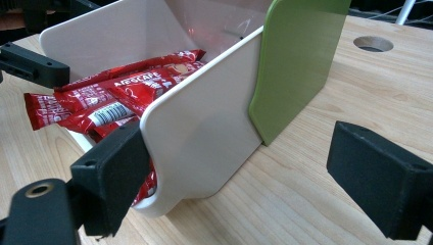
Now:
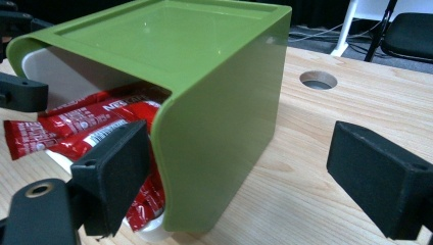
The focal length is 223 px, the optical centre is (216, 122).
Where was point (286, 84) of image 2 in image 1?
[339, 46]
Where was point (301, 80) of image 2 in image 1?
[355, 43]
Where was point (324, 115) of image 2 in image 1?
[376, 73]
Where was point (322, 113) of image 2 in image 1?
[374, 71]
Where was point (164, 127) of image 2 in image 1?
[274, 15]
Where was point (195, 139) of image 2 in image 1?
[284, 40]
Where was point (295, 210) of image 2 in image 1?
hidden
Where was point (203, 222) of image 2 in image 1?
[268, 129]
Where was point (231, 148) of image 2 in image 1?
[298, 70]
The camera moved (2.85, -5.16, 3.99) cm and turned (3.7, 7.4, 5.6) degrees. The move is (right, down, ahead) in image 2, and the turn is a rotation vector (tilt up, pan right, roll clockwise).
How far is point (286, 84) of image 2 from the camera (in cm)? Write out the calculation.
Match in image 1: (339, 46)
Lens distortion: small
Without the rotation = (339, 46) rotated by (-3.7, -7.4, -5.6) degrees = (295, 56)
Disparity in y = 56 - 84 = -28 px
Pixels from centre = 56 - 122 = -66 px
Depth = (focal length * move down - pixels from centre * move ahead) / disparity = (223 * (-5.16) - (-66) * 3.99) / (-28) = (-1150.68 - (-263.34)) / (-28) = -887.34 / (-28) = 31.7 cm
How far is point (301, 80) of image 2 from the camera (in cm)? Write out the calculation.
Match in image 1: (355, 43)
Lens distortion: small
Without the rotation = (355, 43) rotated by (-3.7, -7.4, -5.6) degrees = (309, 53)
Disparity in y = 53 - 80 = -27 px
Pixels from centre = 53 - 122 = -69 px
Depth = (focal length * move down - pixels from centre * move ahead) / disparity = (223 * (-5.16) - (-69) * 3.99) / (-27) = (-1150.68 - (-275.31)) / (-27) = -875.37 / (-27) = 32.4 cm
